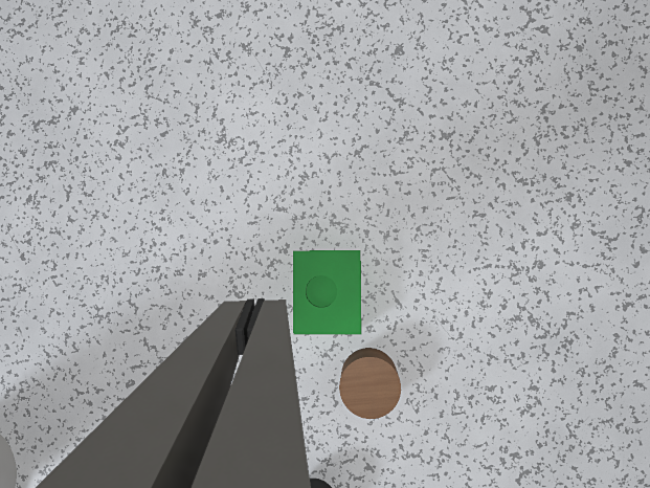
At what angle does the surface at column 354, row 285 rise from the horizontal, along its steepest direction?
approximately 0°
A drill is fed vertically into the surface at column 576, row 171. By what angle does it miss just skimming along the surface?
approximately 90°
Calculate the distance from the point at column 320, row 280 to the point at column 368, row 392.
approximately 88mm
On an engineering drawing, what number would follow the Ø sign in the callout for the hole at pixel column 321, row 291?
approximately 23mm
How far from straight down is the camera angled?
approximately 5°
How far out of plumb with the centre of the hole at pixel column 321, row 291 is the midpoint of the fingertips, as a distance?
approximately 9mm
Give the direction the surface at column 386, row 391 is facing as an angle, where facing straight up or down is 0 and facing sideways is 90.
approximately 0°
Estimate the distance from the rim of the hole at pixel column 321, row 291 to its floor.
approximately 4mm
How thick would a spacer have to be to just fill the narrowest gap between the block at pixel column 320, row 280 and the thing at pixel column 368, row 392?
approximately 16mm
